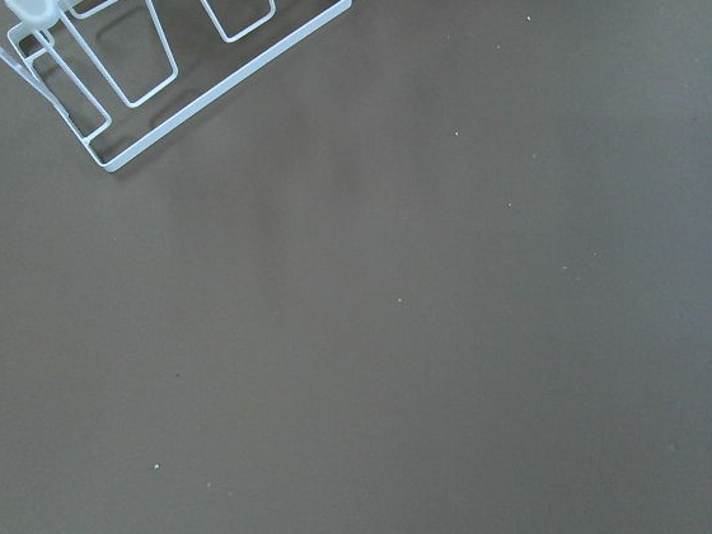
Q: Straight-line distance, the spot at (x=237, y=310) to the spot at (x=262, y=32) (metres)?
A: 0.212m
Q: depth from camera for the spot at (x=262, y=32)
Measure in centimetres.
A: 44.8cm
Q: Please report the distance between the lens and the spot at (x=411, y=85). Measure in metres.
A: 0.447m
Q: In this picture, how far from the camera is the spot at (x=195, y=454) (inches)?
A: 15.9in
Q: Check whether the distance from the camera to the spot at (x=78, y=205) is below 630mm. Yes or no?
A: yes
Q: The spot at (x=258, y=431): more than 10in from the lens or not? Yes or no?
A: yes
